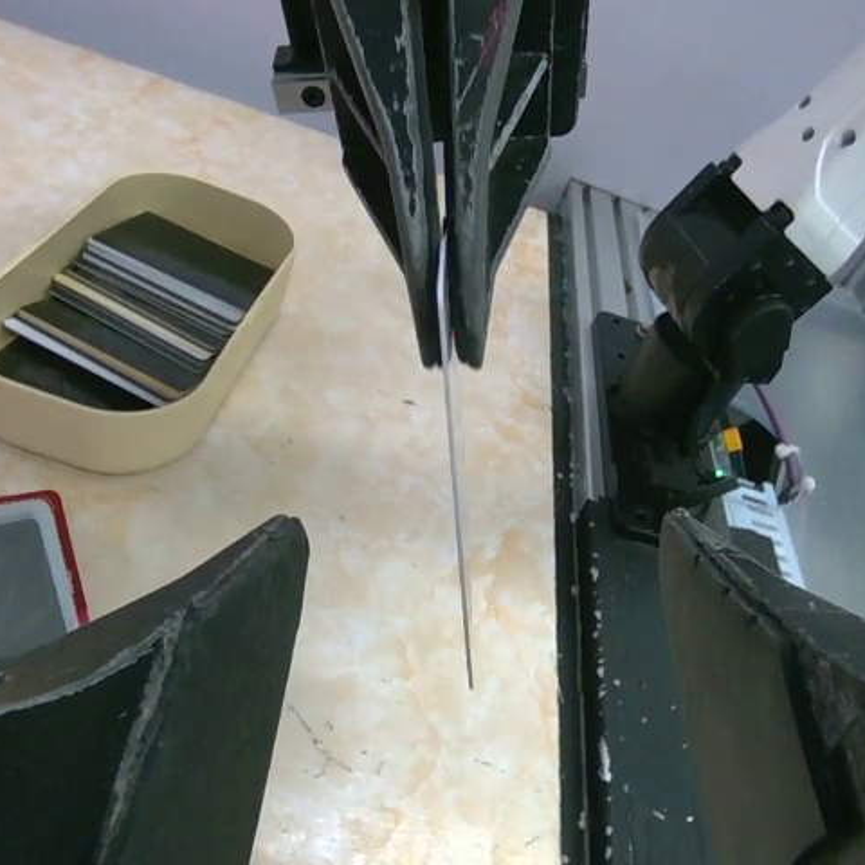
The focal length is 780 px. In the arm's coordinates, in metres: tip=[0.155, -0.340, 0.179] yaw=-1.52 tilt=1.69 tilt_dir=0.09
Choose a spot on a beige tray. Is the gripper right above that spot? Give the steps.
Beige tray: at (114, 442)
Going straight down, the gripper lands at: (340, 851)
Offset right in the picture ≈ -0.115 m
Offset up in the picture ≈ 0.131 m
Picture right, in the arm's axes = (cos(yaw), sin(yaw)) = (cos(-1.52), sin(-1.52)) = (0.051, -0.999)
Picture up, in the arm's axes = (-sin(yaw), cos(yaw)) = (0.999, 0.051)
Move = offset right × picture right + offset up × picture up = -0.115 × (0.051, -0.999) + 0.131 × (0.999, 0.051) = (0.125, 0.122) m
Goal = tip + move = (0.155, -0.340) + (0.125, 0.122) = (0.280, -0.218) m
Length of the move = √(0.125² + 0.122²) = 0.175 m
Lined up (within 0.02 m)? 0.175 ≥ 0.02, so no
